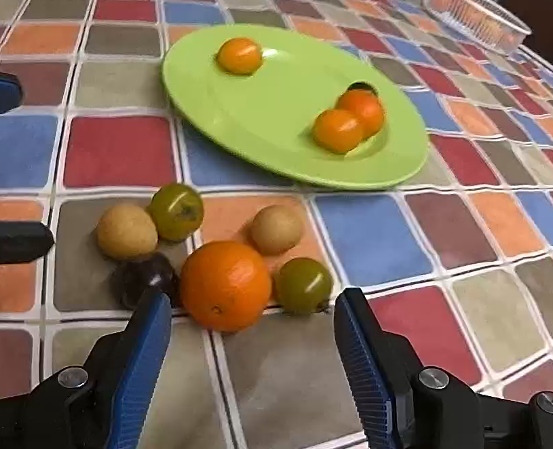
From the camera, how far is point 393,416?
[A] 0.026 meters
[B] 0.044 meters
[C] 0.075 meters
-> [C] 0.075 meters
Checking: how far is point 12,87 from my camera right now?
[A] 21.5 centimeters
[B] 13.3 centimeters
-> [B] 13.3 centimeters
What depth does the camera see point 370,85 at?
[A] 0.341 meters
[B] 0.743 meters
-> [A] 0.341 meters
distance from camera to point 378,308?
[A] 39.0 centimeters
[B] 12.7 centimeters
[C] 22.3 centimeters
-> [C] 22.3 centimeters
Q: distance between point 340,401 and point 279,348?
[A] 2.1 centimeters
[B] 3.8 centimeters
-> [B] 3.8 centimeters
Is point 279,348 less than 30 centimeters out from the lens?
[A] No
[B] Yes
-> [B] Yes
